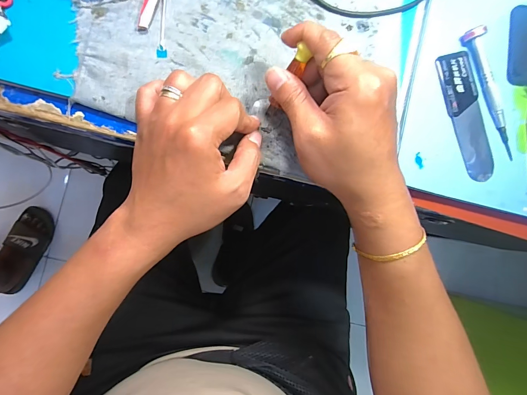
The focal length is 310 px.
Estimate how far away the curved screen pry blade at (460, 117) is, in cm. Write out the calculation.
Opposite edges: (450, 53), (482, 182)
Physical span across the view ~ 12.2 cm
Span in pixels = sqrt((482 - 450)**2 + (182 - 53)**2) = 133 px
Depth = focal length * physical span / span in pixels = 310 * 12.2 / 133 = 28.4 cm
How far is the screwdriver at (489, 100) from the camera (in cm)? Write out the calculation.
Opposite edges: (482, 24), (510, 160)
Physical span across the view ~ 12.7 cm
Span in pixels = sqrt((510 - 482)**2 + (160 - 24)**2) = 139 px
Depth = focal length * physical span / span in pixels = 310 * 12.7 / 139 = 28.3 cm
